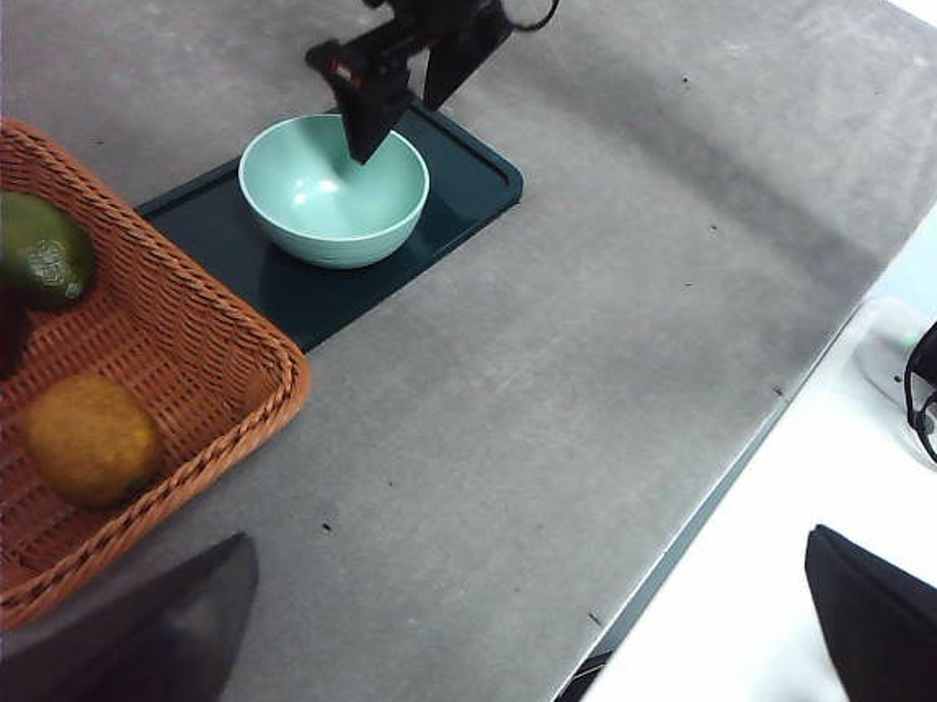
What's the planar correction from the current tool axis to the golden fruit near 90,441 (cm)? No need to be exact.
Move the gripper 22 centimetres left and 9 centimetres down.
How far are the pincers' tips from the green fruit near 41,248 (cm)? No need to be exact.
That's about 41 centimetres.
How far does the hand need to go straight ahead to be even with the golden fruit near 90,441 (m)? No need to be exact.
About 0.22 metres along the axis.
